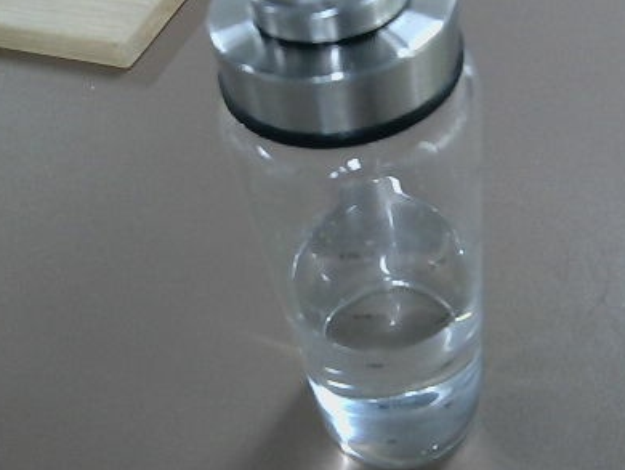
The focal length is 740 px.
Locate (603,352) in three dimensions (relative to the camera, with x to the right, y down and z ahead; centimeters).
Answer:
(10.7, 4.3, 26.6)

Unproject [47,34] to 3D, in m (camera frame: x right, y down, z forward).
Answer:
(-0.147, -0.111, 0.422)

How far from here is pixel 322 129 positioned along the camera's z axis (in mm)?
141

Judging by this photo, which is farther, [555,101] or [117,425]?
[555,101]

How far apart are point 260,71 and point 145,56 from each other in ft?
0.98

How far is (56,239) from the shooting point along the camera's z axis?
1.126 ft

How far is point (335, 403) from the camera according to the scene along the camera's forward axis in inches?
8.98

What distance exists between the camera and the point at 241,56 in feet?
0.46

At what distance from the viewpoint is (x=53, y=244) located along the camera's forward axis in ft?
1.12

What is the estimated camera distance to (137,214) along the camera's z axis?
346 millimetres

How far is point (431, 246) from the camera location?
171 mm

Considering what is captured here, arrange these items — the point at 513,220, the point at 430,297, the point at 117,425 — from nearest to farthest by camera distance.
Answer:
the point at 430,297 → the point at 117,425 → the point at 513,220

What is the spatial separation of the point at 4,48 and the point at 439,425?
0.35 meters

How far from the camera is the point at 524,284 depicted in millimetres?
289

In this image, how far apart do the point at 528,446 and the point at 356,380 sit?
8.0 cm

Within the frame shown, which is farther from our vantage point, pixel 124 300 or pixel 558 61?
pixel 558 61

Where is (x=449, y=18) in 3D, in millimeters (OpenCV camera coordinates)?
(26, -41, 139)

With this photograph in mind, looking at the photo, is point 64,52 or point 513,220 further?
point 64,52

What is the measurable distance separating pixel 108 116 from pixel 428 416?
0.25 m

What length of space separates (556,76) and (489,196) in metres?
0.09

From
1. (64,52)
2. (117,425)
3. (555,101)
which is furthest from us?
(64,52)

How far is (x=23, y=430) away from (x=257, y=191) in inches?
6.90

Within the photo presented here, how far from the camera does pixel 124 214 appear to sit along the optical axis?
1.138 ft
